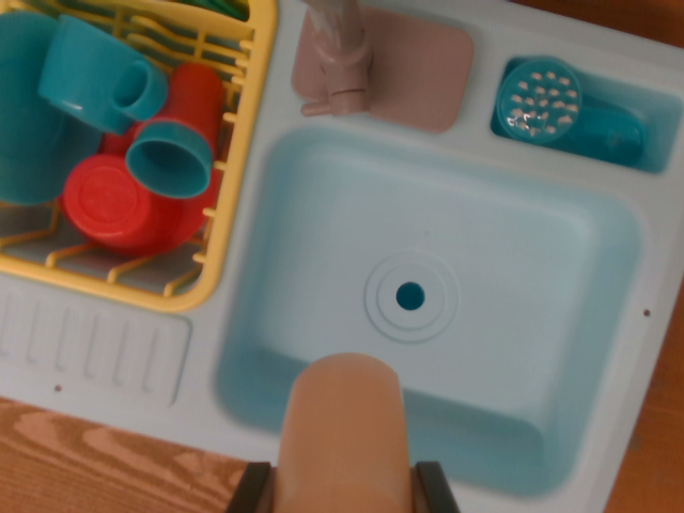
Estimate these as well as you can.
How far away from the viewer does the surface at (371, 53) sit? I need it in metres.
0.294

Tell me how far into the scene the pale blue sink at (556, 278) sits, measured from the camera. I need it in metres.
0.405

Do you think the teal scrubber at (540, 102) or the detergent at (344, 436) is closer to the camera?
detergent

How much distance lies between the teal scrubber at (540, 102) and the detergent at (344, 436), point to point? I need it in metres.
0.239

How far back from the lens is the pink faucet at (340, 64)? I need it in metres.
0.281

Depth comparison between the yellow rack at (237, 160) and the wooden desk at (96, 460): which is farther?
wooden desk

